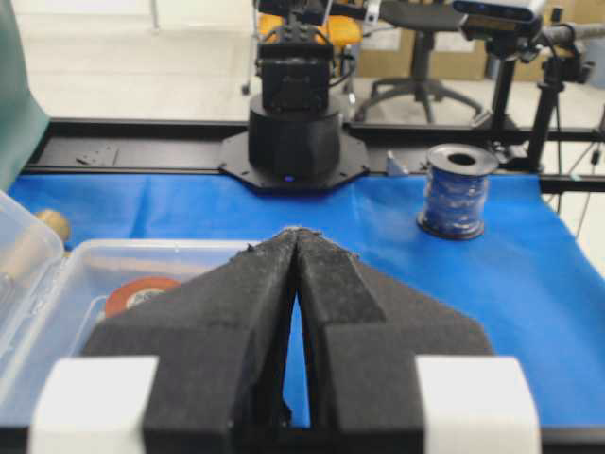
From this vantage point, how far off is the surface at <164, 349>? Use m. Number only. Answer: 0.089
what's the real distance the surface at <382, 288> to the surface at <164, 349>
Use m. Number only. Answer: 0.042
From where this photo was taken, how far away is the surface at <129, 398>? Use m. Number only. Answer: 0.076
